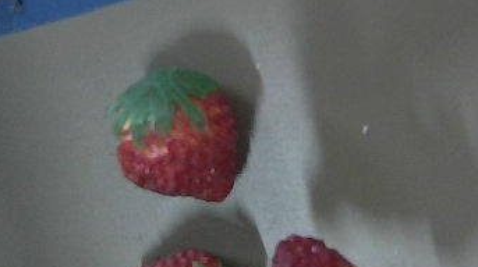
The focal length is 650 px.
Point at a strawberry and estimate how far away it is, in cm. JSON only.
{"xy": [174, 117], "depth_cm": 15.1}
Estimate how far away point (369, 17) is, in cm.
15.8
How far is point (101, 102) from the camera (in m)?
0.182
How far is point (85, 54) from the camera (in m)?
0.179
